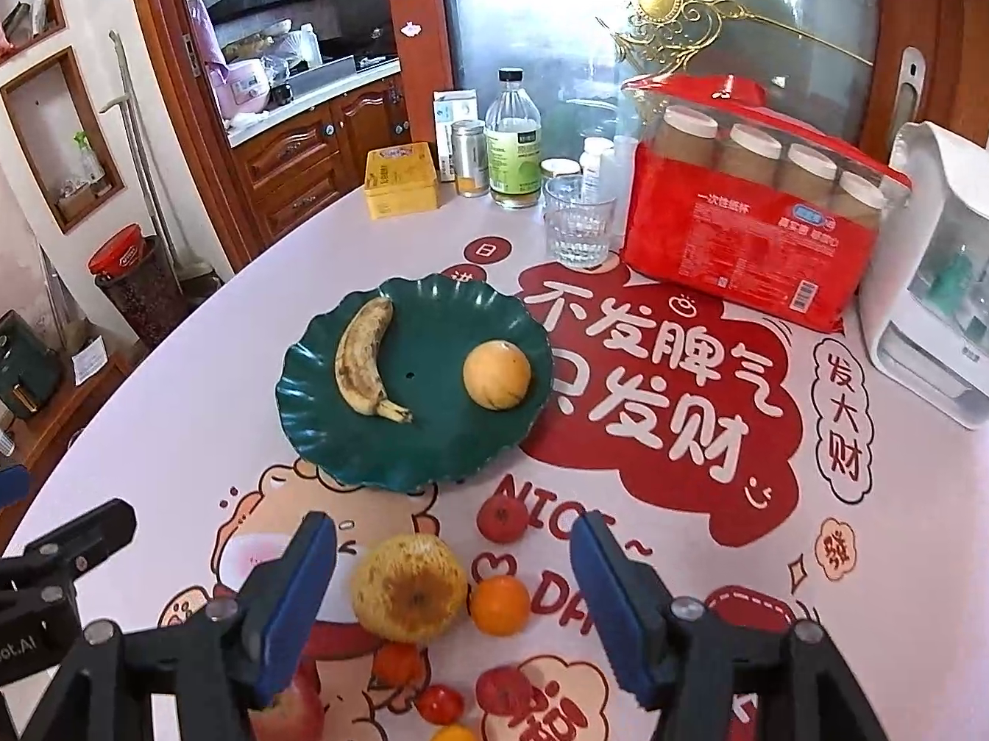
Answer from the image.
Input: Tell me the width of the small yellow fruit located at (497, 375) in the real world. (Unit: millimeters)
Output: About 53 mm, judging by the image.
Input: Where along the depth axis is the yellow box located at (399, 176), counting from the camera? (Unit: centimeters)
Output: 59.0 cm, roughly.
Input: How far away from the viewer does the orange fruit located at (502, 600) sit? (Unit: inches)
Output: I'd say 9.7 in.
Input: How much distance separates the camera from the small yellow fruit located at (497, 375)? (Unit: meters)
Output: The depth is 0.340 m.
